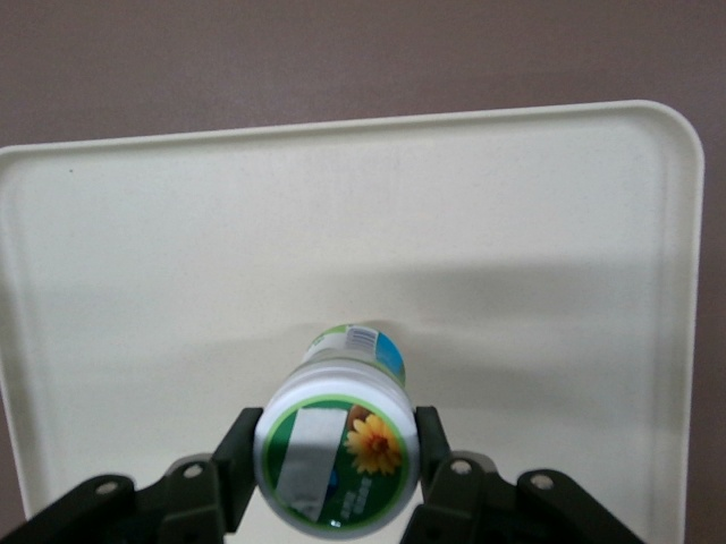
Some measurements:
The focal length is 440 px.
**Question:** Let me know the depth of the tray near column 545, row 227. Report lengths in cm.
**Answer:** 23.2

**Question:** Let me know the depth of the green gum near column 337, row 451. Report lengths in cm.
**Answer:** 13.4

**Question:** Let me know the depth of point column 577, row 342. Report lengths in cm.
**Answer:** 24.1

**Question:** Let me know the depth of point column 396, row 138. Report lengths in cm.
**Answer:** 23.0

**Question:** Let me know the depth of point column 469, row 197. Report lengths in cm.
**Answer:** 23.2

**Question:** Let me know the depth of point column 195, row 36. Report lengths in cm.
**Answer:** 22.9

